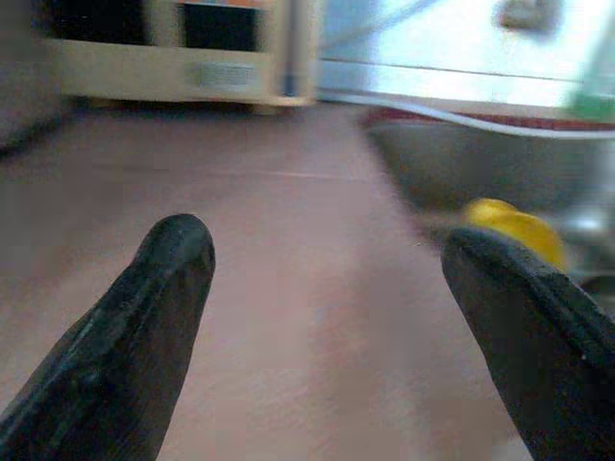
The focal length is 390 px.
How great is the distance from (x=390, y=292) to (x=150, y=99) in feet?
0.893

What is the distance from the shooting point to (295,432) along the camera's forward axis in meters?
0.126

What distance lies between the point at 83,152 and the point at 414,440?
0.283 m

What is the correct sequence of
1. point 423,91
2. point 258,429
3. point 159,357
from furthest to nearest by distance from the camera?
1. point 423,91
2. point 258,429
3. point 159,357

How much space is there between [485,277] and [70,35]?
35.7 cm

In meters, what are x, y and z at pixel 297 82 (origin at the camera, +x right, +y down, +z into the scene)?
(-0.011, -0.134, 0.348)

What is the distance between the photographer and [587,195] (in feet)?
1.691

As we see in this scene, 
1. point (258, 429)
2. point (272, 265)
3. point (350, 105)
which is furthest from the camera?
point (350, 105)

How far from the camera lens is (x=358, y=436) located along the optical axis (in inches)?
5.00

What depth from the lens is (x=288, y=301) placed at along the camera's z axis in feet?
0.581

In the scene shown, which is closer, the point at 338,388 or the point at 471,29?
the point at 338,388

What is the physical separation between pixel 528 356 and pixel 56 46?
0.377 metres

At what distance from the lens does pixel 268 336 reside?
15.9 cm

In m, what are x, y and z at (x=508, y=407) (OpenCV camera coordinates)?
(0.040, 0.035, 0.077)

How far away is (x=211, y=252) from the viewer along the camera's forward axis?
0.099 meters

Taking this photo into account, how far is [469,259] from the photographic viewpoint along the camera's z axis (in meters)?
0.090

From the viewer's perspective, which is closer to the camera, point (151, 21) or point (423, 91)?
point (151, 21)

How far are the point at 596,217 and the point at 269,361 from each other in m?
0.556

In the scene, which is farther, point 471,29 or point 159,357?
point 471,29

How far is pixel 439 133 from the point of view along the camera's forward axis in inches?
17.94

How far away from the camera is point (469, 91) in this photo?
530 mm

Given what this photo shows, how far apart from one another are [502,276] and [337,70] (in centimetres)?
47.1

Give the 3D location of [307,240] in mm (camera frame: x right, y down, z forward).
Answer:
(-1, 6, 219)
